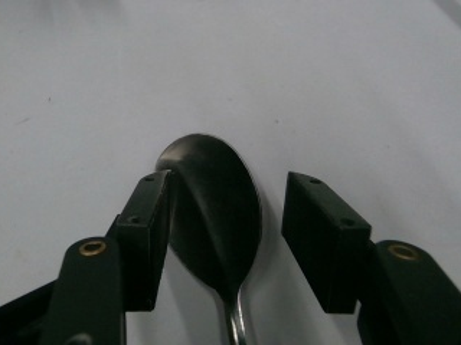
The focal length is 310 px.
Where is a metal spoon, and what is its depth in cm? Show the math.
Pixel: (215, 236)
Endpoints: (171, 248), (259, 231)
Apparent size = √((259 - 171)² + (248 - 231)²) = 90 px
True size ≈ 2.5 cm
Distance from the camera = focal length · true size / apparent size = 310 · 2.5 / 90 = 8.6 cm
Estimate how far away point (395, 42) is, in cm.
14.1
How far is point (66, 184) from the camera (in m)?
0.120
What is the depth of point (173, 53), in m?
0.146
